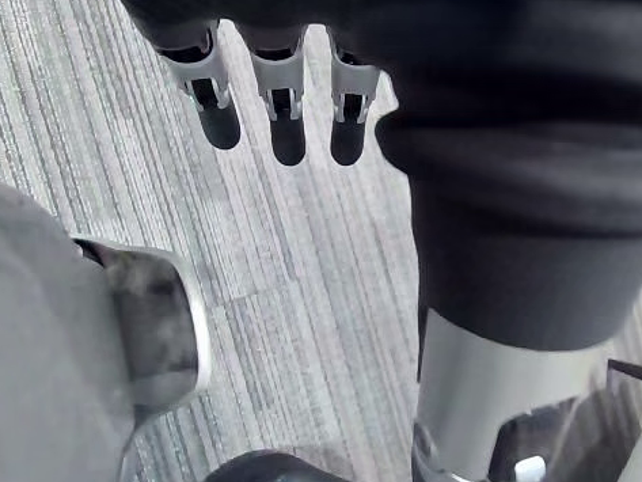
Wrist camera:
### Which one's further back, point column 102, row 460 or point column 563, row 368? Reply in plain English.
Point column 102, row 460.

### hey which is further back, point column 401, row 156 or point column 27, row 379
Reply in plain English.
Point column 27, row 379 is further.

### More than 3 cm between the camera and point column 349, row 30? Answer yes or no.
yes

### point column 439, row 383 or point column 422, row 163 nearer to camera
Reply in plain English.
Point column 422, row 163 is closest.

